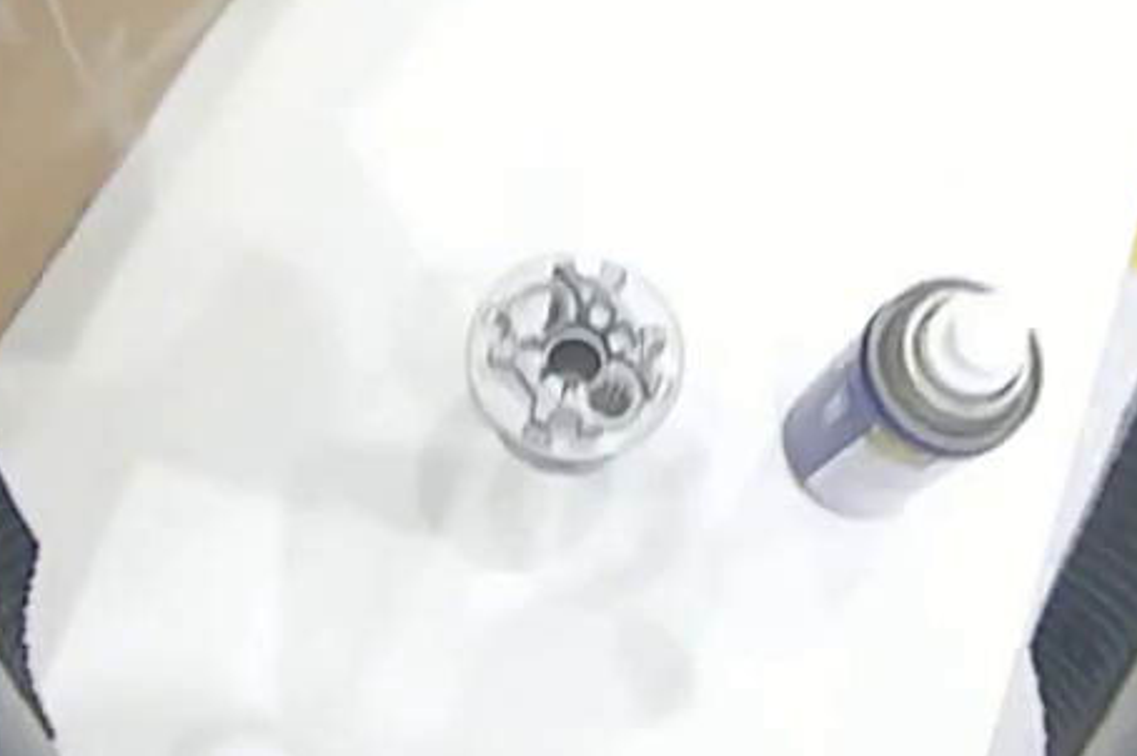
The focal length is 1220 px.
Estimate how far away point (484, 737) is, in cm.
34.7
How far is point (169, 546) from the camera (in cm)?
36.0
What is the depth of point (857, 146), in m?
0.422
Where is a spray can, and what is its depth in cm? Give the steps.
Position in the image: (937, 376)
Opposite edges: (864, 331), (953, 464)
Apparent size = √((953 − 864)² + (464 − 331)²) = 160 px
Actual size ≈ 3.9 cm
Depth = focal length × actual size / apparent size = 1220 × 3.9 / 160 = 29.7 cm
